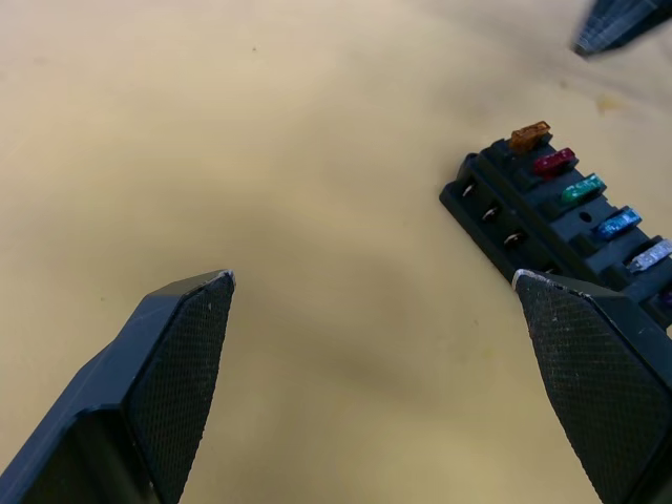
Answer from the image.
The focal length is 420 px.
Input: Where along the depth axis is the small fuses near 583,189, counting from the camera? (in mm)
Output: 155 millimeters
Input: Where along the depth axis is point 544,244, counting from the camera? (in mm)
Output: 154 millimeters
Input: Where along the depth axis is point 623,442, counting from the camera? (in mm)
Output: 65 millimeters
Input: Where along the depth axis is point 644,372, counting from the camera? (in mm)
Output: 61 millimeters
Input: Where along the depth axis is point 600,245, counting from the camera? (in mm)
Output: 147 millimeters
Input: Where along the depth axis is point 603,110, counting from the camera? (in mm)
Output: 218 millimeters
